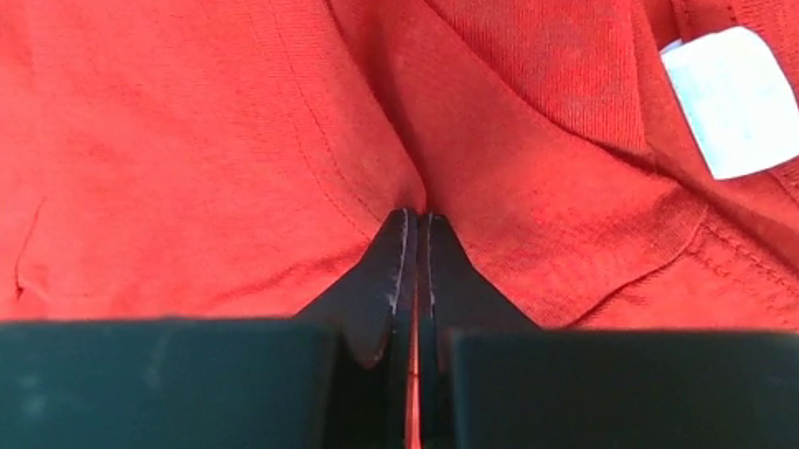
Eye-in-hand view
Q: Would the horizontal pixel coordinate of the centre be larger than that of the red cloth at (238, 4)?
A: Yes.
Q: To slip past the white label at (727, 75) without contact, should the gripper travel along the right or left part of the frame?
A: Left.
